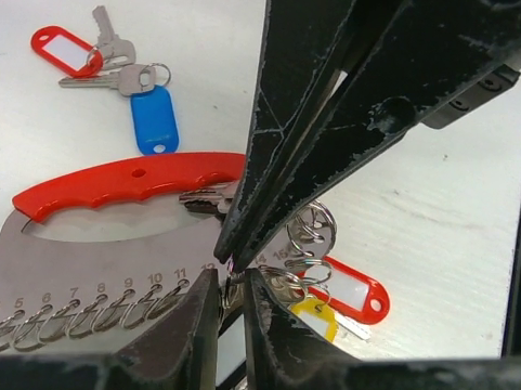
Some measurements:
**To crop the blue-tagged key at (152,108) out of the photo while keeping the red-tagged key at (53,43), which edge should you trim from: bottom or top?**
Bottom

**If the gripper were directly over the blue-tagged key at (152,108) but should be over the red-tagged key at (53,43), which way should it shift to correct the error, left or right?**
Left

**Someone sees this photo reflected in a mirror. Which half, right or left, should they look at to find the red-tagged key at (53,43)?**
Right

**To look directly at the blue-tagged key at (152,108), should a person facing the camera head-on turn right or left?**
Right

